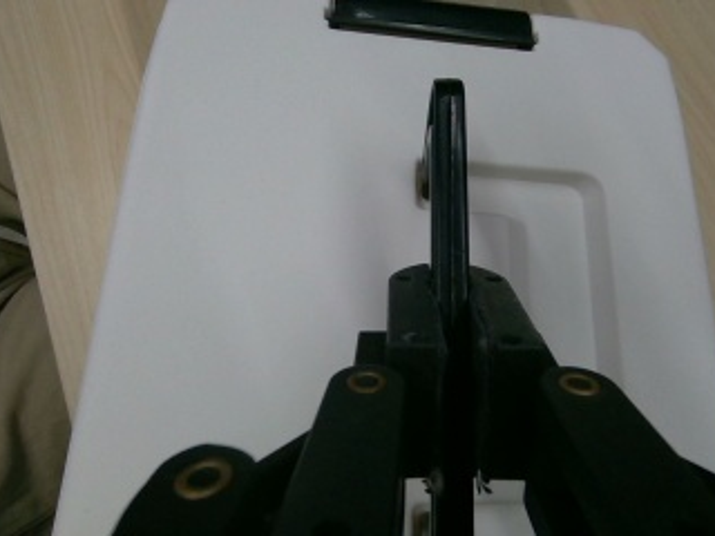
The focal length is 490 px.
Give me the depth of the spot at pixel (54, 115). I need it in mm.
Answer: 326mm
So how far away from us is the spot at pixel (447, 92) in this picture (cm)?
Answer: 10cm
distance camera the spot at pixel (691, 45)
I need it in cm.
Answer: 34cm
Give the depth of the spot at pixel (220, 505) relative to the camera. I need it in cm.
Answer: 5cm
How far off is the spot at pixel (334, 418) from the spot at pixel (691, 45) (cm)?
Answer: 41cm
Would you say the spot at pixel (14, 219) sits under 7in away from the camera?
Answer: no
